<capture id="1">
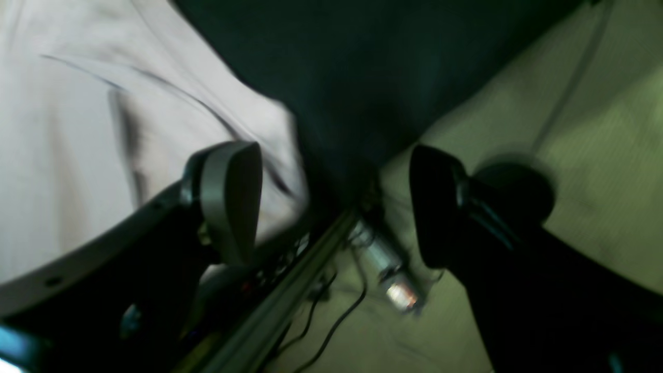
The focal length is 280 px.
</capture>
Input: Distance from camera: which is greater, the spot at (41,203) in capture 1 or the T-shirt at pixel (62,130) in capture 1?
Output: The spot at (41,203) in capture 1.
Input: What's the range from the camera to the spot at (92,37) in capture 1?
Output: 18.8 centimeters.
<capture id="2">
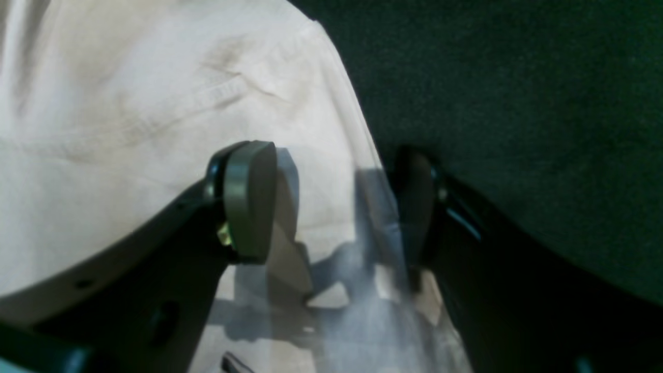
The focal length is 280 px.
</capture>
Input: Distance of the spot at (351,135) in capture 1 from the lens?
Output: 14.9 centimeters.
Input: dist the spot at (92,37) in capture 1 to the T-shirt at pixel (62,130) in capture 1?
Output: 8.4 centimeters.
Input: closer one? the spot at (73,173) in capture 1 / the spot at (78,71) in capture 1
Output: The spot at (78,71) in capture 1.
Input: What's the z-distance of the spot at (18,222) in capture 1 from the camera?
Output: 28.2 centimeters.
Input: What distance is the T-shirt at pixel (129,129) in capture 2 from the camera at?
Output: 12.2 centimeters.
